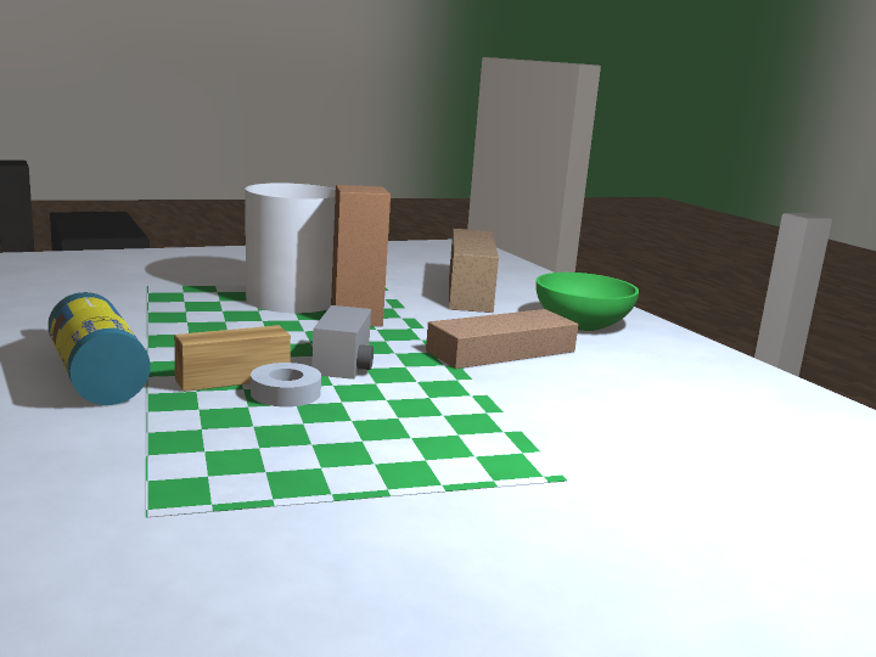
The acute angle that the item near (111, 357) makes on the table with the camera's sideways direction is 60 deg.
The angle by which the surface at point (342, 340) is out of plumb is 0 deg.
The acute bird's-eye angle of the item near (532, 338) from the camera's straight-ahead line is 57 deg.
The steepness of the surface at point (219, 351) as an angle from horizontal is 90 deg.
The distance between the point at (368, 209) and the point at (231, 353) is 10.4 inches.
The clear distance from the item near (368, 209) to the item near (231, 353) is 6.3 inches.
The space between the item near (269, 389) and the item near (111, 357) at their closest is 3.5 inches.
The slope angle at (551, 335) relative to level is 90 deg.
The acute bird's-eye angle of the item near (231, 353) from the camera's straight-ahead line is 59 deg.
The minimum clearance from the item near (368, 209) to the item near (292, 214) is 0.4 inches.
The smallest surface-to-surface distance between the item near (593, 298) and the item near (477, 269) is 2.0 inches.
